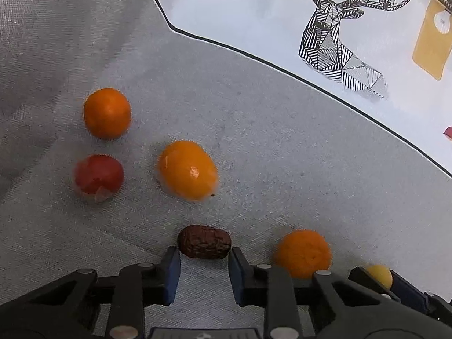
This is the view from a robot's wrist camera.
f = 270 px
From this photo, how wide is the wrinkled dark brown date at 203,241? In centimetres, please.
2.1 centimetres.
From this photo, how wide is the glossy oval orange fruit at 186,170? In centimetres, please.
4.2 centimetres.
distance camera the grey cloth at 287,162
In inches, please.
8.6 inches.
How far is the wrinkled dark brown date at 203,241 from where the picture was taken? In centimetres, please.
16.7 centimetres.
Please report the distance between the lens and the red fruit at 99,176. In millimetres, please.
165 millimetres.
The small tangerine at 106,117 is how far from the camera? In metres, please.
0.179 metres.
